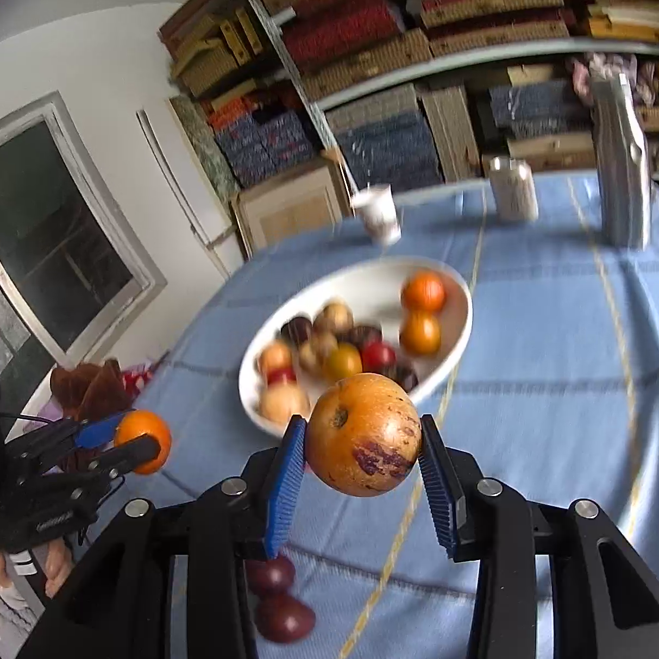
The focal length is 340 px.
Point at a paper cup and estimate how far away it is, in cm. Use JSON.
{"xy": [377, 213], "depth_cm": 51.4}
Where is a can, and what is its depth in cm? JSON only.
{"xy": [512, 193], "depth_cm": 40.4}
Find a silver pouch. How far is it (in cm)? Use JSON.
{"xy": [621, 175], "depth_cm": 25.9}
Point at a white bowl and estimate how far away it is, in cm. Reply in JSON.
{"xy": [456, 343], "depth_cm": 27.1}
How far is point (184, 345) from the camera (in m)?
0.547
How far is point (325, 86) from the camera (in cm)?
106.0
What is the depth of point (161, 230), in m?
1.268
